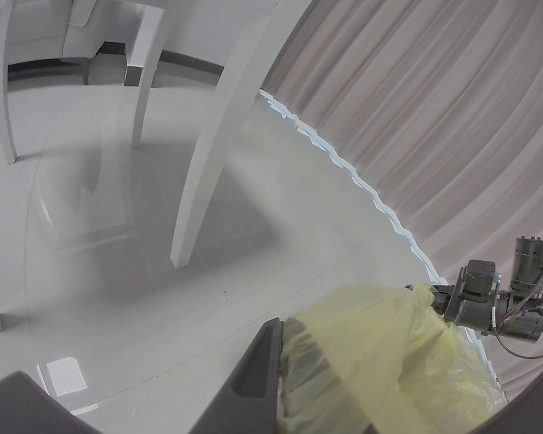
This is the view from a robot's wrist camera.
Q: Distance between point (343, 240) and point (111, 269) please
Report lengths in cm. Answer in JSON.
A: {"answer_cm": 63.8}
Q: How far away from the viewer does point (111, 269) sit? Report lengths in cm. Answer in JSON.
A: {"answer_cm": 24.6}
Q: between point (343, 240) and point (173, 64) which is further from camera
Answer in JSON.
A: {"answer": "point (173, 64)"}
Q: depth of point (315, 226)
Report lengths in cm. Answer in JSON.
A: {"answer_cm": 60.4}
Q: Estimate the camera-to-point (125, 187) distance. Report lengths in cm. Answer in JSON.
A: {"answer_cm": 35.4}
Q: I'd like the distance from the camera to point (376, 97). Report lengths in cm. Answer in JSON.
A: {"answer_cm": 106.8}
